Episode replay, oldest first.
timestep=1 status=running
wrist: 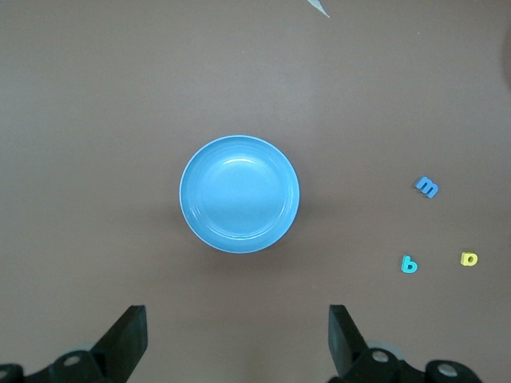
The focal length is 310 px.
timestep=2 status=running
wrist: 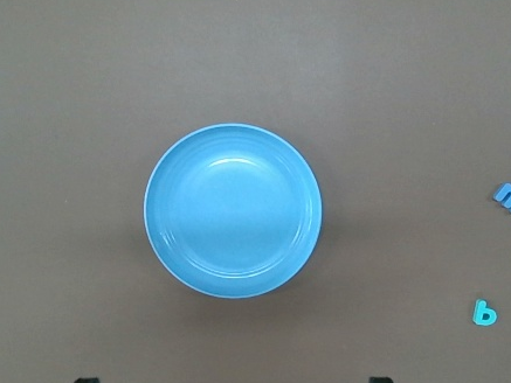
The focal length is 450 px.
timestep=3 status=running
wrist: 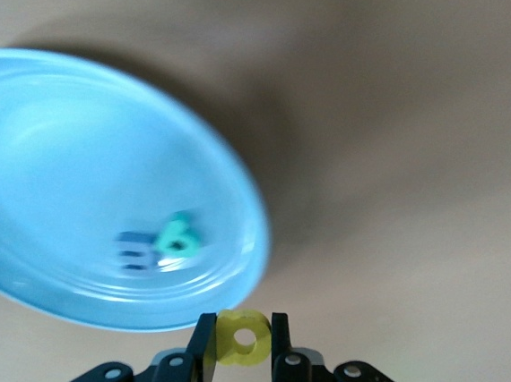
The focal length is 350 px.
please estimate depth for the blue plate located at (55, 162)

~19.2 centimetres

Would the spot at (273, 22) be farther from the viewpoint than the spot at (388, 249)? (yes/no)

No

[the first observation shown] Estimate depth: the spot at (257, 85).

~50.6 centimetres

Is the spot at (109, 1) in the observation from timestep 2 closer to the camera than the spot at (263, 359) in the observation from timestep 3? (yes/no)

No

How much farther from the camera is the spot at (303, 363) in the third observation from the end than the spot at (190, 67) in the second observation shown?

7.7 centimetres

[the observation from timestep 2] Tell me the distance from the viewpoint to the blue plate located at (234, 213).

~52.4 centimetres

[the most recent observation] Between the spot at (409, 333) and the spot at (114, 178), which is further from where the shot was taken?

The spot at (409, 333)

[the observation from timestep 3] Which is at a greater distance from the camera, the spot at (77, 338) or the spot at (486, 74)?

The spot at (77, 338)

